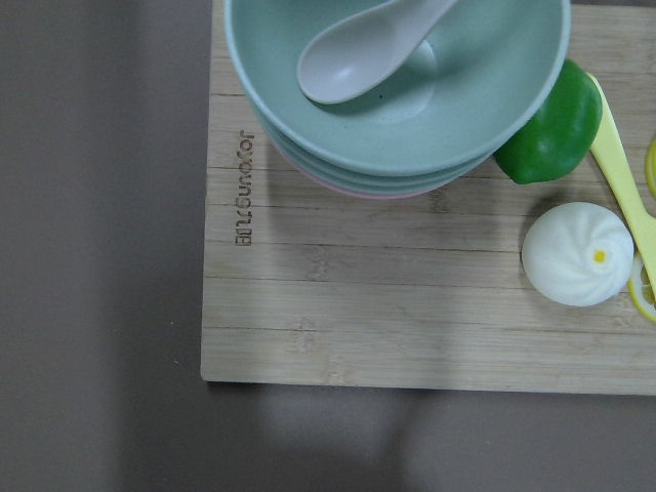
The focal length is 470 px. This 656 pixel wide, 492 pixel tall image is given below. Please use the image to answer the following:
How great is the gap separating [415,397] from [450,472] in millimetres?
54

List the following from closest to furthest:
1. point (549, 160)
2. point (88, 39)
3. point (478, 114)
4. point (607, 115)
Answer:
point (478, 114), point (549, 160), point (607, 115), point (88, 39)

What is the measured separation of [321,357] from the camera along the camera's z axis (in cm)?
29.2

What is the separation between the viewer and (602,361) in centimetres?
29.1

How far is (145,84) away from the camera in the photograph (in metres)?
0.307

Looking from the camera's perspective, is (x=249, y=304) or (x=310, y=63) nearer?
(x=310, y=63)

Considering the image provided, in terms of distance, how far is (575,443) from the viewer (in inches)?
12.02

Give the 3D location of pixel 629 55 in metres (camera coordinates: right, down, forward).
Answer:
(0.187, -0.117, 0.294)

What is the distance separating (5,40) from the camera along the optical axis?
30.8 centimetres

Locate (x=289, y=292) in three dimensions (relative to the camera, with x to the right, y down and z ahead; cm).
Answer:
(-2.4, 3.0, 29.2)

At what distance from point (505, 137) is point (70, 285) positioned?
0.277m

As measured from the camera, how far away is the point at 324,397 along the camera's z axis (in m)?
0.307

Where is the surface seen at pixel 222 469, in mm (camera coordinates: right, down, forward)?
(-69, 147, 309)

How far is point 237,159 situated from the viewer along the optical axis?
29.1 cm

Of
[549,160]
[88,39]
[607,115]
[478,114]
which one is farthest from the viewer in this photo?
[88,39]

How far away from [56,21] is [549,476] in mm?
436

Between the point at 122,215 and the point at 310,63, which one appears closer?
the point at 310,63

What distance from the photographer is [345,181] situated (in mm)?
210

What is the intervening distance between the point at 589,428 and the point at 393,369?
136 millimetres

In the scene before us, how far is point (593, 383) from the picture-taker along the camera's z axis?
292 mm

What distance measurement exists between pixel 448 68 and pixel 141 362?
0.255 meters

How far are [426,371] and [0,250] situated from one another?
0.286 meters

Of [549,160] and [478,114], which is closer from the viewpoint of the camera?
[478,114]
